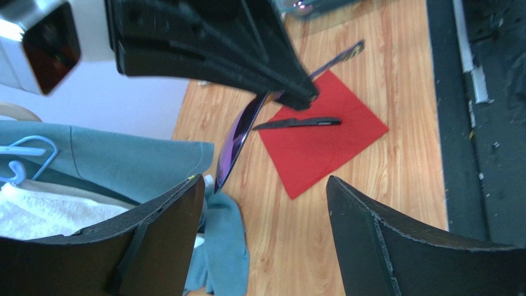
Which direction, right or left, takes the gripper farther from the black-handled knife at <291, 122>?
left
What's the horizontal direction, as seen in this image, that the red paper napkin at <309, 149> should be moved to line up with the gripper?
left
